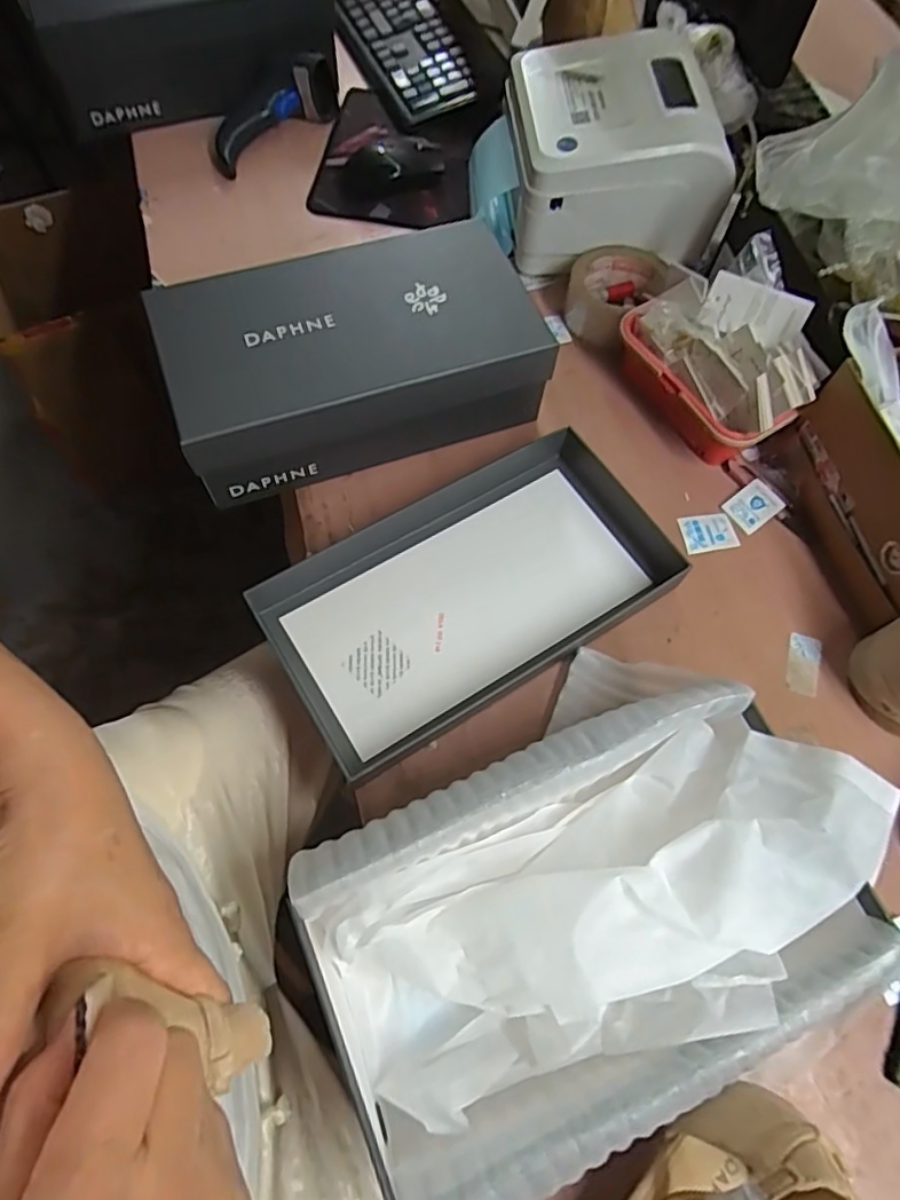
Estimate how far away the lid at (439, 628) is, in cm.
51.6
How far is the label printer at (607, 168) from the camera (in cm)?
63.9
